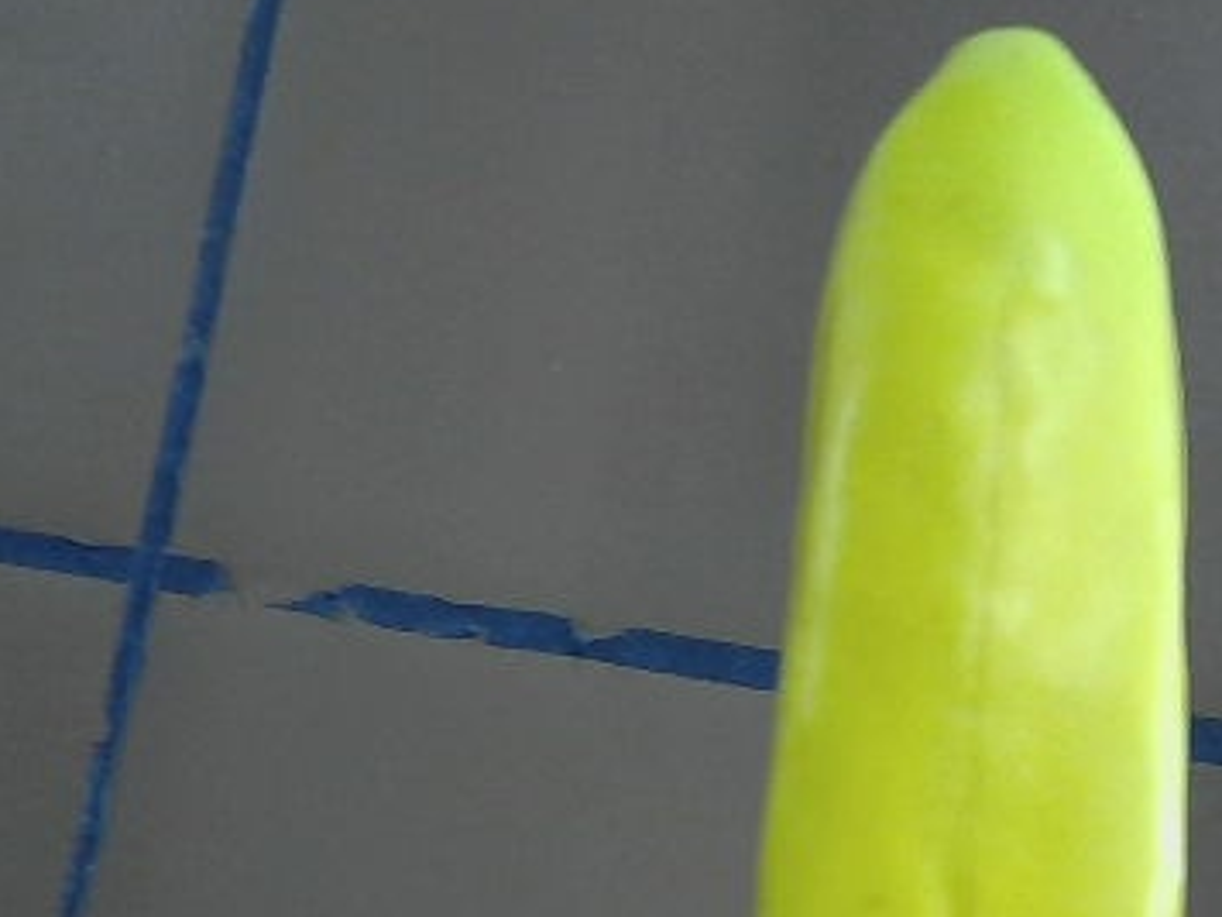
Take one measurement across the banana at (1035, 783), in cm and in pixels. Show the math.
True size ≈ 2.9 cm
Edge pixels: (775, 773), (1183, 790)
Size in pixels = sqrt((1183 - 775)^2 + (790 - 773)^2) = 408 px
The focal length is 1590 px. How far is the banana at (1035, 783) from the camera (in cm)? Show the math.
Depth = focal length * true size / size in pixels = 1590 * 2.9 / 408 = 11.3 cm
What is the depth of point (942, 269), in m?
0.120
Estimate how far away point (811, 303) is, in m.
0.388
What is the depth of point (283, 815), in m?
0.408
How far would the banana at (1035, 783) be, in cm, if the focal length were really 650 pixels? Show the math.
Depth = focal length * true size / size in pixels = 650 * 2.9 / 408 = 4.6 cm
